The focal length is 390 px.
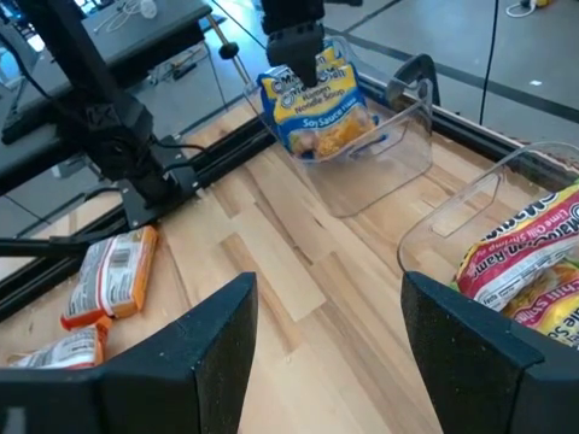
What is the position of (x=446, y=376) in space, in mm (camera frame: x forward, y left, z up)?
(81, -33, -34)

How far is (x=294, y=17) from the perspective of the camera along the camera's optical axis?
1.315 feet

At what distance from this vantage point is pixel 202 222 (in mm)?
580

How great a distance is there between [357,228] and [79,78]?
0.38 metres

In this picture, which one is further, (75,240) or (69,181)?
(69,181)

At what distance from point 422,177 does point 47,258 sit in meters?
0.58

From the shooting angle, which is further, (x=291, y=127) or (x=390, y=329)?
(x=291, y=127)

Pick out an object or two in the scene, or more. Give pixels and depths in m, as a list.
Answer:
- green-and-pink packets [566,271]: 0.294 m

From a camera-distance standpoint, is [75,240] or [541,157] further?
[75,240]

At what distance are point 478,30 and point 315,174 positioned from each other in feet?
7.67

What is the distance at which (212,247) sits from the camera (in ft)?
1.75

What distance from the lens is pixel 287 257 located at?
47.4cm

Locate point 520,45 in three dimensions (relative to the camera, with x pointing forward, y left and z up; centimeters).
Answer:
(199.6, -120.1, 89.3)

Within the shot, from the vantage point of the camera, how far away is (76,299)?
0.51m

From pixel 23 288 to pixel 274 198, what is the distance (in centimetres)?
41.5

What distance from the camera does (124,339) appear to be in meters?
0.48

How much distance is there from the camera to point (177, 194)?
2.014 feet

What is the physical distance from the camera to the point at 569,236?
0.27m
